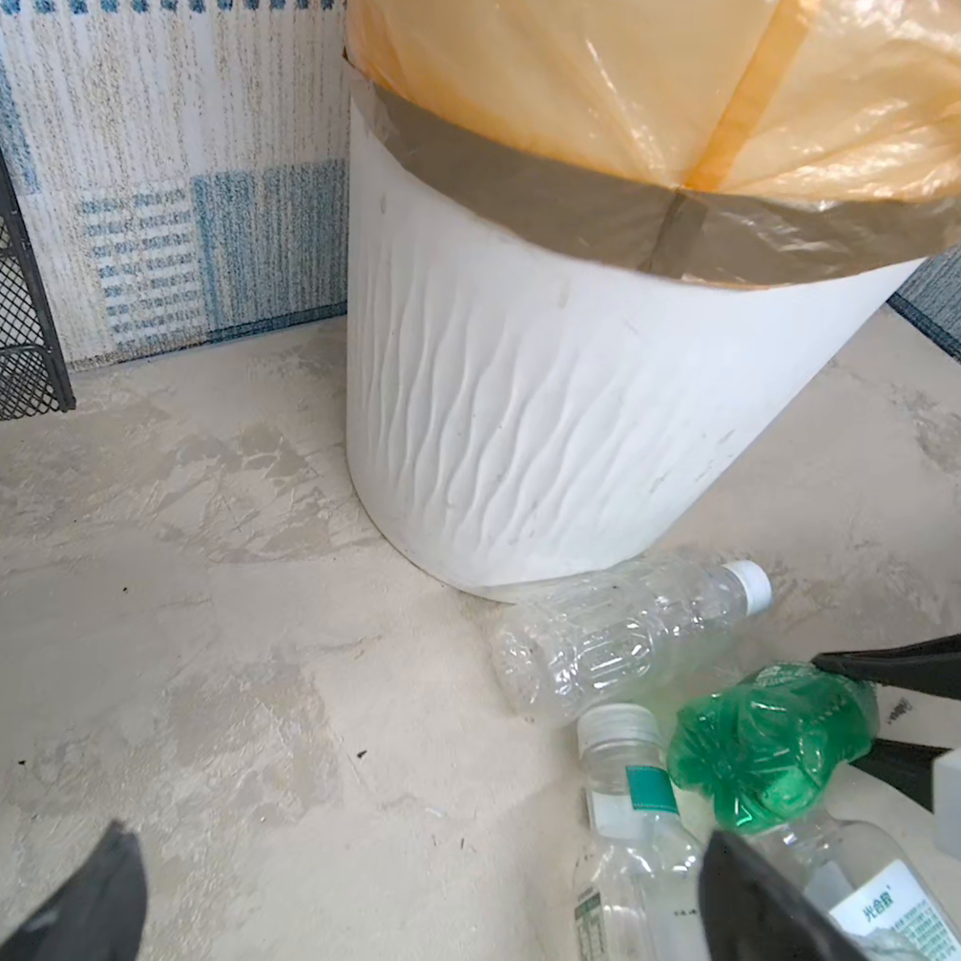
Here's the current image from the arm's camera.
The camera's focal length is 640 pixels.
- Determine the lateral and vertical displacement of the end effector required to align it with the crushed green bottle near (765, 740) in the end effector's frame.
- Shift 0.152 m to the right and 0.127 m down.
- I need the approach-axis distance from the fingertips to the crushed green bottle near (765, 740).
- 0.140 m in the pointing direction.
